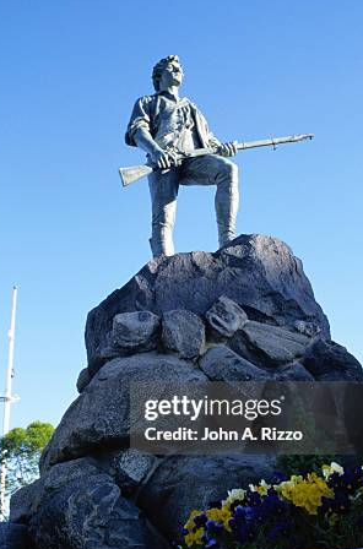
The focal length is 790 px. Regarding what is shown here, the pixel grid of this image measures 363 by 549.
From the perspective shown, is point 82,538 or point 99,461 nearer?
point 82,538

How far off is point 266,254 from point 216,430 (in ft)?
7.20

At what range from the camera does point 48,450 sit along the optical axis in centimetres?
631

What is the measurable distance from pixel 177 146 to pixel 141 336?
2778 mm

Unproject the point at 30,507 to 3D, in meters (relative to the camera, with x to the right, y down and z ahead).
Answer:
(-1.12, 1.73, 5.84)

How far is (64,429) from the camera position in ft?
19.7

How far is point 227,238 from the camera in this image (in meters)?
8.15

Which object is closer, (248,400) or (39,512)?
(39,512)

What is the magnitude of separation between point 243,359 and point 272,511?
7.60ft

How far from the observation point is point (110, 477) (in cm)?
542

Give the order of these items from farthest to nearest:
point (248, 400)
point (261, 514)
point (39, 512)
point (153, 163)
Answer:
point (153, 163), point (248, 400), point (39, 512), point (261, 514)

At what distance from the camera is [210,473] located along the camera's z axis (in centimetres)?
515

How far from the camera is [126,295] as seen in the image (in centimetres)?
728

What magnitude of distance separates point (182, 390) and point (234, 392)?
16.2 inches

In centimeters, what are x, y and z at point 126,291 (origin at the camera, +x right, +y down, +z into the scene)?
(-50, 15, 731)

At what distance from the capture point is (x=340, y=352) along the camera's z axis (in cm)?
666

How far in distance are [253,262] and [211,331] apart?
0.94m

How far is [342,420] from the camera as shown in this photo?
20.0 ft

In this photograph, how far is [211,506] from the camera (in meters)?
4.62

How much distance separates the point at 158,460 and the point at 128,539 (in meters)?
1.01

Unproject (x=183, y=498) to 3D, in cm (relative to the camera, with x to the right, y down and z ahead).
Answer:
(1, 144, 506)

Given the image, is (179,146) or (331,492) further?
(179,146)

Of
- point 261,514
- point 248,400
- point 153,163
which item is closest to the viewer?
point 261,514
